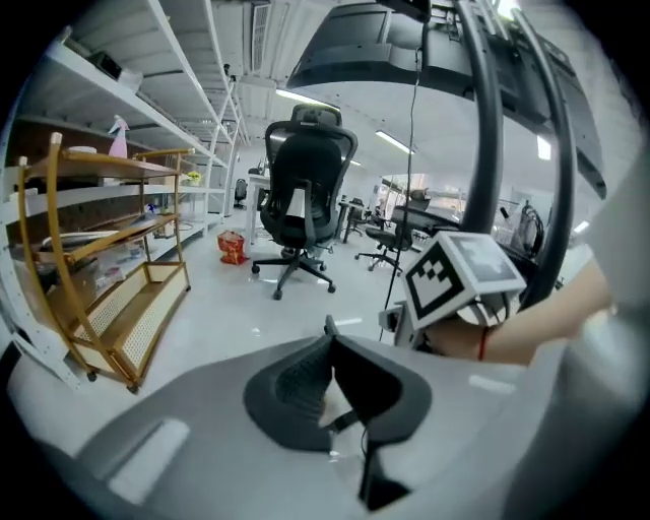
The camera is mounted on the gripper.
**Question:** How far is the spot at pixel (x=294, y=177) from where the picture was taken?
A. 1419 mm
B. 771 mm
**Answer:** B

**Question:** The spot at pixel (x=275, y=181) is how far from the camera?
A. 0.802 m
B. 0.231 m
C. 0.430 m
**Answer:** A

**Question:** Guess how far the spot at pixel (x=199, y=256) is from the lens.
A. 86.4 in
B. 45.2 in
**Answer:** B

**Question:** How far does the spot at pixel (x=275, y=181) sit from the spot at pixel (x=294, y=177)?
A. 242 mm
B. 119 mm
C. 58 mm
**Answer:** B

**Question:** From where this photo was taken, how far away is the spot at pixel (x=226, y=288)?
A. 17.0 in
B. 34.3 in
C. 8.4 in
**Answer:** B

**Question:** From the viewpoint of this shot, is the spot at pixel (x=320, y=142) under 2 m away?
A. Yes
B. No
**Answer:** A

